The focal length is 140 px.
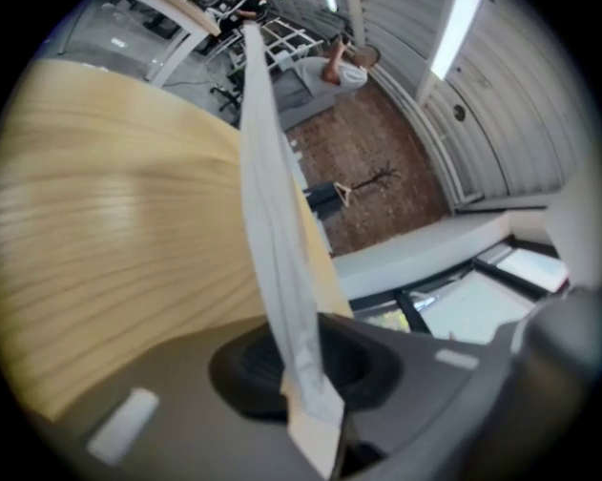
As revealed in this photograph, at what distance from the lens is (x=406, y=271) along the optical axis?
1.166 meters

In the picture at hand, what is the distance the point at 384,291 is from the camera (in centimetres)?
125.4

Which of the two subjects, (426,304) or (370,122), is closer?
(426,304)

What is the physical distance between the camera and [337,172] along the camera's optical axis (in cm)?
234.7

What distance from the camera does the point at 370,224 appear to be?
7.468ft

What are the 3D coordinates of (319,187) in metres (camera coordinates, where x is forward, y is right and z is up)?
(2.177, 0.283, 0.836)

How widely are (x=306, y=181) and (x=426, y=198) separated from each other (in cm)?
213.4

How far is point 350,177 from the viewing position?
2.287m

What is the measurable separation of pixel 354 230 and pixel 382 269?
1.227 meters

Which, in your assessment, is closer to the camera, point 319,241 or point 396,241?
point 319,241

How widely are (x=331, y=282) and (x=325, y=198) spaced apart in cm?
203.7

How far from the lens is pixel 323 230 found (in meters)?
2.543

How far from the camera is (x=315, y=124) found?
7.620 ft

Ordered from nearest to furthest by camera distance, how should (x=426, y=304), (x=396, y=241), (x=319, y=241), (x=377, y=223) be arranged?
(x=319, y=241) → (x=426, y=304) → (x=396, y=241) → (x=377, y=223)

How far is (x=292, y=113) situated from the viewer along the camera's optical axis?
2048 millimetres

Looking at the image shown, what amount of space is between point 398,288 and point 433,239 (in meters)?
0.736

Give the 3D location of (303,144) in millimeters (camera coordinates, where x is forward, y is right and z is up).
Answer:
(2454, 50, 1833)
